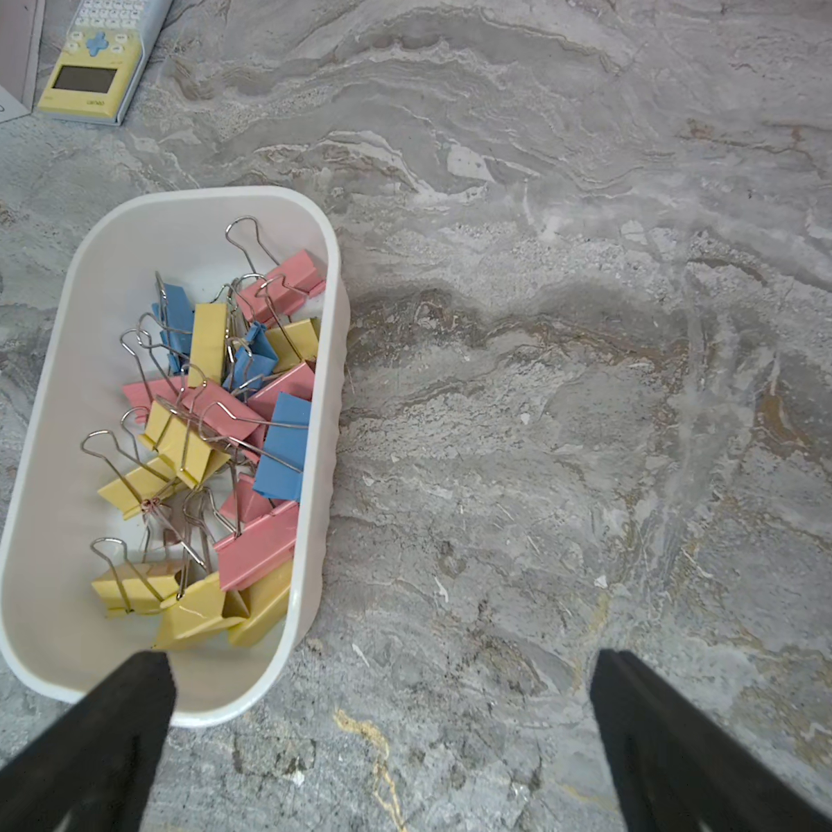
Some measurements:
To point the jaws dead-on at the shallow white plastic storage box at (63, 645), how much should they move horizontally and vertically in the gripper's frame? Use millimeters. 167 millimeters to the left and 120 millimeters down
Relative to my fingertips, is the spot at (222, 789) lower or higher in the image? lower
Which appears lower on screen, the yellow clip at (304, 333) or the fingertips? the fingertips
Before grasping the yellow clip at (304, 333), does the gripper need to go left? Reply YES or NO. YES
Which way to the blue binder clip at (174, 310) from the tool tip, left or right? left
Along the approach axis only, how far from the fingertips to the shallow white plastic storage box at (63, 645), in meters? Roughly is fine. approximately 0.10 meters
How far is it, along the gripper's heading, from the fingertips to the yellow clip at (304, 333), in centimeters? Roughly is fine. approximately 21 centimeters
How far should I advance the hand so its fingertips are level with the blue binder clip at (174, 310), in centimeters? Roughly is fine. approximately 24 centimeters
